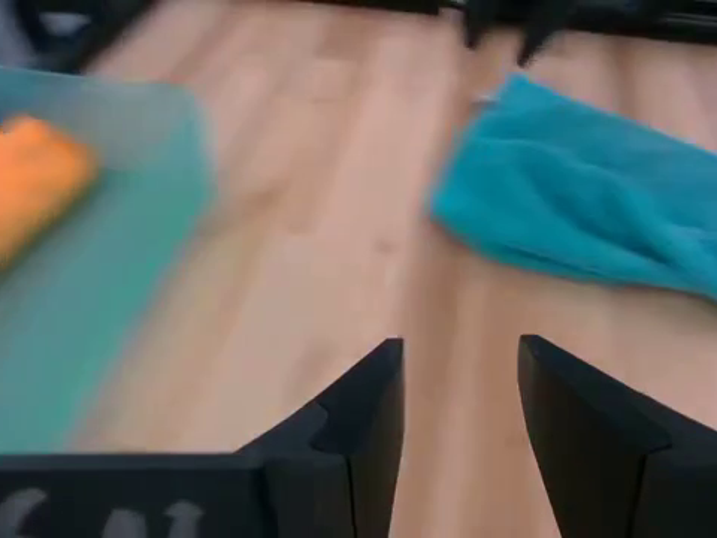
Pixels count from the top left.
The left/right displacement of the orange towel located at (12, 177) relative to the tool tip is 24.9 cm left.
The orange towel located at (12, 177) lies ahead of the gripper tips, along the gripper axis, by 18.9 cm.
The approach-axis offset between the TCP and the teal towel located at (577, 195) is 21.2 cm.
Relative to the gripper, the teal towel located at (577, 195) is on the right.
